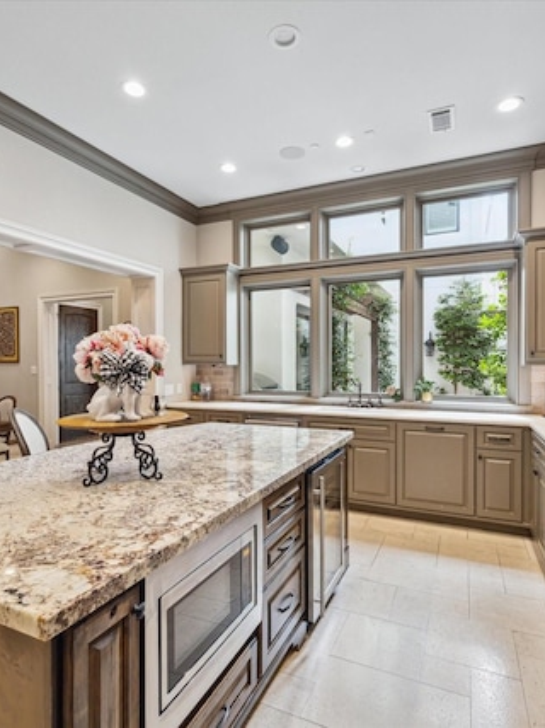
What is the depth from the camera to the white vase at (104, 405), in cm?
172.5
